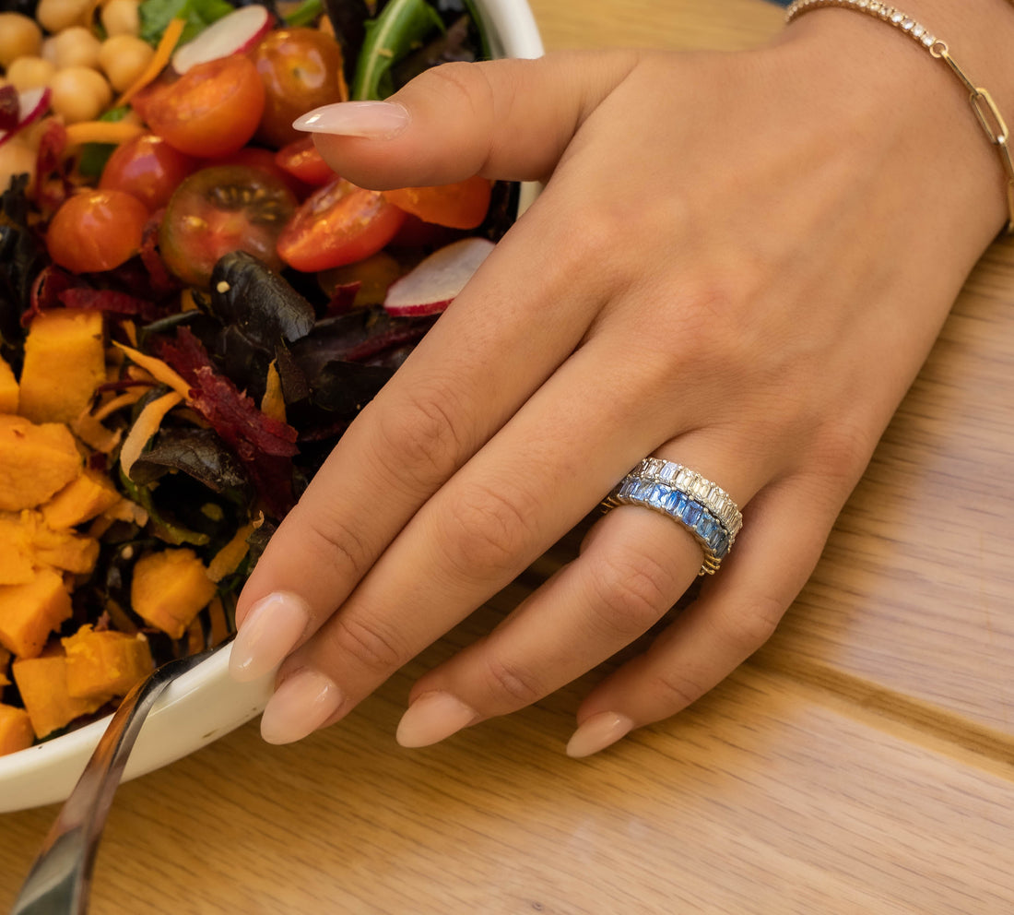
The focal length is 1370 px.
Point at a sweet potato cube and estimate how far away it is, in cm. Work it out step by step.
Pixel: (62, 365)
Endpoints: (44, 421), (78, 311)
Apparent size = sqrt((78 - 44)^2 + (421 - 311)^2) = 115 px
Actual size ≈ 2.1 cm
Distance from the camera = focal length * actual size / apparent size = 1370 * 2.1 / 115 = 25.0 cm
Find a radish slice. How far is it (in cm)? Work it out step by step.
Pixel: (437, 278)
Endpoints: (388, 313), (490, 242)
Apparent size = sqrt((490 - 388)^2 + (313 - 242)^2) = 124 px
Actual size ≈ 2.3 cm
Distance from the camera = focal length * actual size / apparent size = 1370 * 2.3 / 124 = 25.4 cm
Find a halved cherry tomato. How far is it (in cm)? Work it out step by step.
Pixel: (223, 219)
Endpoints: (160, 252), (287, 188)
Apparent size = sqrt((287 - 160)^2 + (252 - 188)^2) = 142 px
Actual size ≈ 2.7 cm
Distance from the camera = focal length * actual size / apparent size = 1370 * 2.7 / 142 = 26.0 cm
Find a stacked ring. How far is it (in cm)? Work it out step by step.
Pixel: (683, 505)
Endpoints: (630, 471), (736, 538)
Apparent size = sqrt((736 - 630)^2 + (538 - 471)^2) = 125 px
Actual size ≈ 2.1 cm
Distance from the camera = focal length * actual size / apparent size = 1370 * 2.1 / 125 = 23.0 cm
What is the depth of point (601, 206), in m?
0.24
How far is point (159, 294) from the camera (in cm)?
26.8
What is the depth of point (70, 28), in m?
0.31
